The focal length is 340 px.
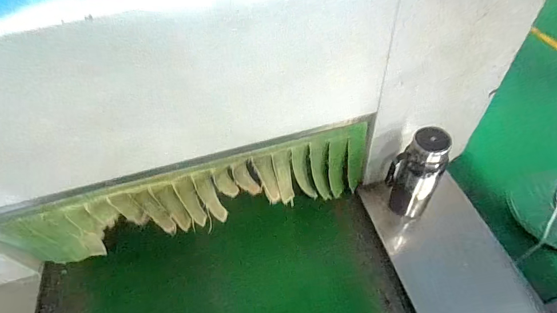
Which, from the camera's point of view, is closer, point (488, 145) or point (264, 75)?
point (264, 75)

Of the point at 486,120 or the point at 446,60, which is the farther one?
the point at 486,120

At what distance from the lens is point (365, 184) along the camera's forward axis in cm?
83.9

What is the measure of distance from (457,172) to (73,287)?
149.1 centimetres

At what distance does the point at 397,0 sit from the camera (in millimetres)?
481

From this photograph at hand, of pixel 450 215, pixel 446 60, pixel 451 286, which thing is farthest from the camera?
pixel 450 215

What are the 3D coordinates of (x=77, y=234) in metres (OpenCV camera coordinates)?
(-0.423, 0.164, 0.710)

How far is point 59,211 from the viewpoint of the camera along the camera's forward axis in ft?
2.126

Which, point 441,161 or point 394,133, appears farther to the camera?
point 394,133

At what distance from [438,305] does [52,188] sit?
76.3cm

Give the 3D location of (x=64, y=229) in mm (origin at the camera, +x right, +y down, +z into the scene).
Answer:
(-440, 150, 694)

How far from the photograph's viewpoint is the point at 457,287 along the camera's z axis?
2.296 feet

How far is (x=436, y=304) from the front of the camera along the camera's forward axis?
26.71 inches

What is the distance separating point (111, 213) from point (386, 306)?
60.5 centimetres

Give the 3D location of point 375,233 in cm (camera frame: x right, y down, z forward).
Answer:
(22.7, 18.1, 78.8)

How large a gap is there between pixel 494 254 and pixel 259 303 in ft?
1.703

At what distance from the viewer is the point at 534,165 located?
1.867 meters

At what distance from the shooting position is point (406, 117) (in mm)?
696

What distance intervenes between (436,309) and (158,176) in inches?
23.95

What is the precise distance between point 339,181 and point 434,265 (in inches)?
10.68

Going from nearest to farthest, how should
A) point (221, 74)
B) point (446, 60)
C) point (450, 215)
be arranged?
point (221, 74)
point (446, 60)
point (450, 215)

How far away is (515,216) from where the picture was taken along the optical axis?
4.743 feet

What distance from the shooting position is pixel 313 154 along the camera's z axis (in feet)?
2.382
